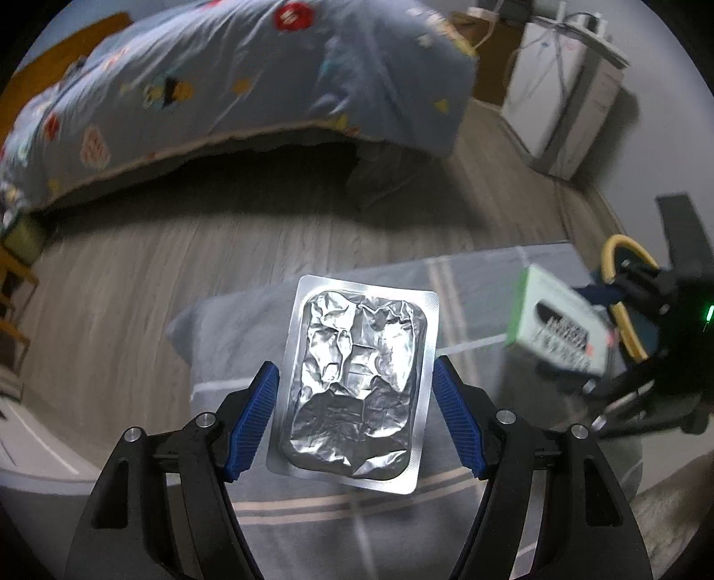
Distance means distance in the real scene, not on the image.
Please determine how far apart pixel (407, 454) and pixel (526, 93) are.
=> Just about 120.6 centimetres.
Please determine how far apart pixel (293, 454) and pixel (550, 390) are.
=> Just about 27.3 centimetres.
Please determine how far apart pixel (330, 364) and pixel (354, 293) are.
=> Just about 3.2 centimetres.
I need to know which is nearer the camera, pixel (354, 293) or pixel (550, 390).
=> Pixel (354, 293) is closest.
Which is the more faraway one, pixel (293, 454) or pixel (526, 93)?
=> Pixel (526, 93) lies farther out.
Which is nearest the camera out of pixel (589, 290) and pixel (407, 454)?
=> Pixel (407, 454) is in front.
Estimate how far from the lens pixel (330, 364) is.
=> It's about 10.7 centimetres away.
